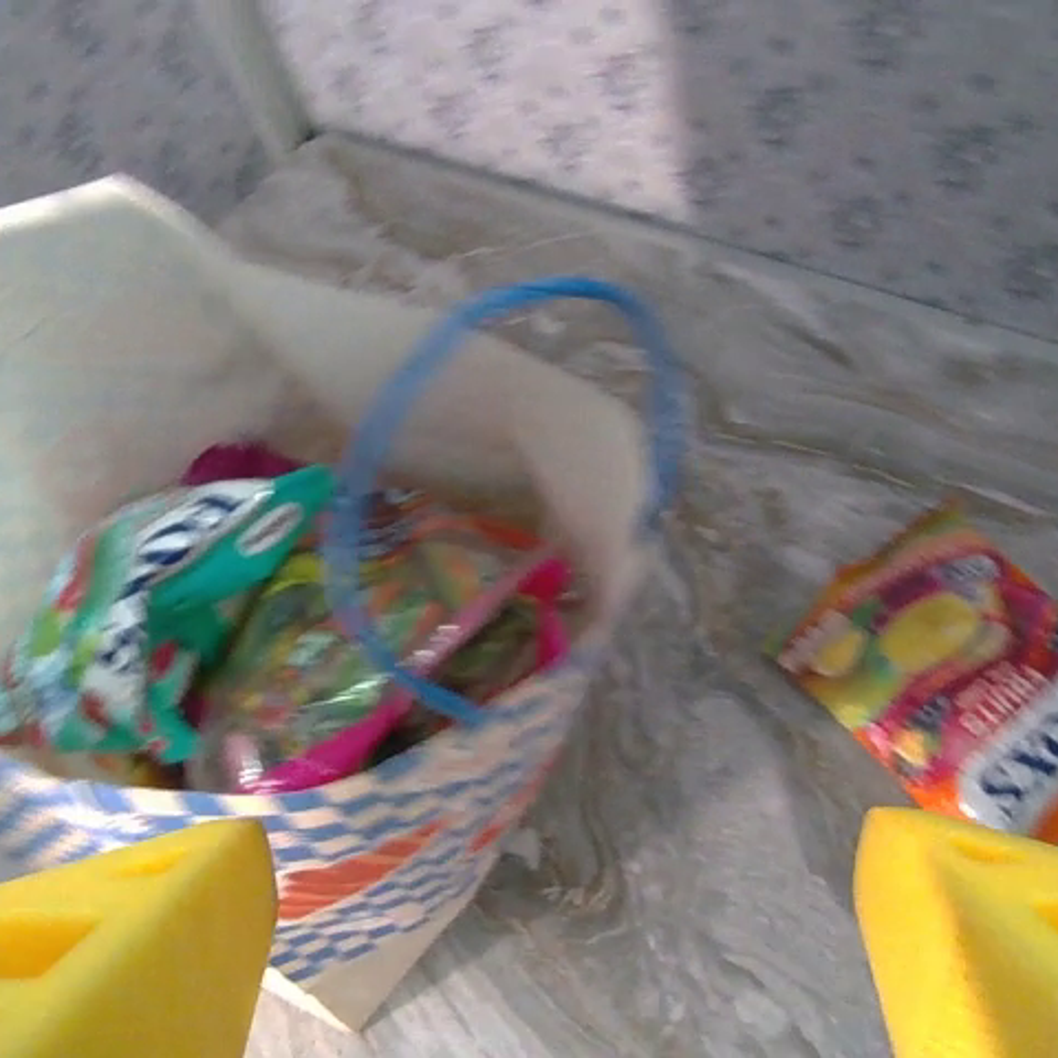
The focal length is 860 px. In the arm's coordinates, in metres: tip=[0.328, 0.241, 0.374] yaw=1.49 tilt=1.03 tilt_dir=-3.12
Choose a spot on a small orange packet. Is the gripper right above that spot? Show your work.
Small orange packet: at (973, 679)
Where the gripper would land: (695, 1035)
Error right in the image ≈ 0.146 m
Error up in the image ≈ 0.140 m
Image right, in the arm's axes = (cos(yaw), sin(yaw)) = (cos(1.49), sin(1.49)) = (0.081, 0.997)
Image up, in the arm's axes = (-sin(yaw), cos(yaw)) = (-0.997, 0.081)
Move = error right · image right + error up · image up = 0.146 · (0.081, 0.997) + 0.140 · (-0.997, 0.081) = (-0.128, 0.157) m
New position = tip + move = (0.328, 0.241) + (-0.128, 0.157) = (0.200, 0.398) m
Distance to move = √((-0.128)² + 0.157²) = 0.203 m
Lined up (within 0.02 m)? 0.203 ≥ 0.02, so no
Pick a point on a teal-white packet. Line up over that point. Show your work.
Teal-white packet: at (157, 600)
Where the gripper would land: (695, 1035)
Error right in the image ≈ -0.160 m
Error up in the image ≈ 0.120 m
Image right, in the arm's axes = (cos(yaw), sin(yaw)) = (cos(1.49), sin(1.49)) = (0.081, 0.997)
Image up, in the arm's axes = (-sin(yaw), cos(yaw)) = (-0.997, 0.081)
Move = error right · image right + error up · image up = -0.160 · (0.081, 0.997) + 0.120 · (-0.997, 0.081) = (-0.133, -0.150) m
New position = tip + move = (0.328, 0.241) + (-0.133, -0.150) = (0.195, 0.091) m
Distance to move = √((-0.133)² + (-0.150)²) = 0.200 m
Lined up before the move (within 0.02 m)? 0.200 ≥ 0.02, so no
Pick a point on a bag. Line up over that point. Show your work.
Bag: at (47, 375)
Where the gripper would land: (695, 1035)
Error right in the image ≈ -0.248 m
Error up in the image ≈ 0.244 m
Image right, in the arm's axes = (cos(yaw), sin(yaw)) = (cos(1.49), sin(1.49)) = (0.081, 0.997)
Image up, in the arm's axes = (-sin(yaw), cos(yaw)) = (-0.997, 0.081)
Move = error right · image right + error up · image up = -0.248 · (0.081, 0.997) + 0.244 · (-0.997, 0.081) = (-0.263, -0.227) m
New position = tip + move = (0.328, 0.241) + (-0.263, -0.227) = (0.065, 0.014) m
Distance to move = √((-0.263)² + (-0.227)²) = 0.347 m
Lined up before the move (within 0.02 m)? 0.347 ≥ 0.02, so no
